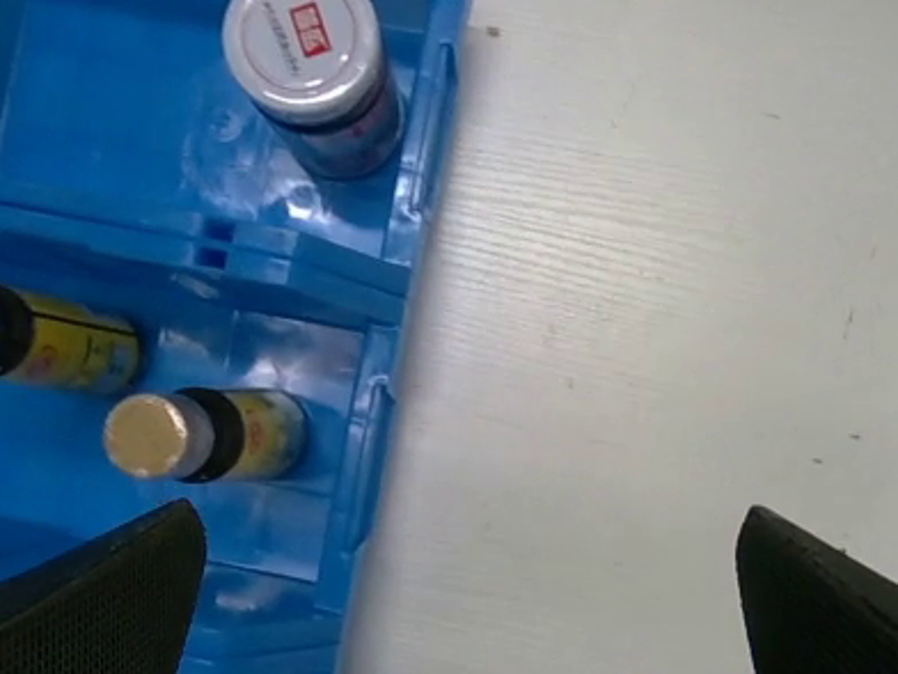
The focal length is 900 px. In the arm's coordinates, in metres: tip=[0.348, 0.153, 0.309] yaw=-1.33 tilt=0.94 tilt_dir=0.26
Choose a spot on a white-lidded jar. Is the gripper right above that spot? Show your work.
White-lidded jar: pixel (303, 28)
Going straight down, the gripper lands at: (508, 492)
Error right in the image ≈ -0.079 m
Error up in the image ≈ 0.182 m
Image right, in the arm's axes = (cos(yaw), sin(yaw)) = (cos(-1.33), sin(-1.33)) = (0.238, -0.971)
Image up, in the arm's axes = (-sin(yaw), cos(yaw)) = (0.971, 0.238)
Move = error right × image right + error up × image up = -0.079 × (0.238, -0.971) + 0.182 × (0.971, 0.238) = (0.158, 0.120) m
Goal = tip + move = (0.348, 0.153) + (0.158, 0.120) = (0.506, 0.273) m
Length of the move = √(0.158² + 0.120²) = 0.198 m
Lined up (within 0.02 m)? 0.198 ≥ 0.02, so no
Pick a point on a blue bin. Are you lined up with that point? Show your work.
Blue bin: pixel (24, 115)
Going straight down, the gripper lands at: (508, 492)
Error right in the image ≈ -0.244 m
Error up in the image ≈ 0.186 m
Image right, in the arm's axes = (cos(yaw), sin(yaw)) = (cos(-1.33), sin(-1.33)) = (0.238, -0.971)
Image up, in the arm's axes = (-sin(yaw), cos(yaw)) = (0.971, 0.238)
Move = error right × image right + error up × image up = -0.244 × (0.238, -0.971) + 0.186 × (0.971, 0.238) = (0.123, 0.281) m
Goal = tip + move = (0.348, 0.153) + (0.123, 0.281) = (0.471, 0.434) m
Length of the move = √(0.123² + 0.281²) = 0.307 m
Lined up (within 0.02 m)? 0.307 ≥ 0.02, so no
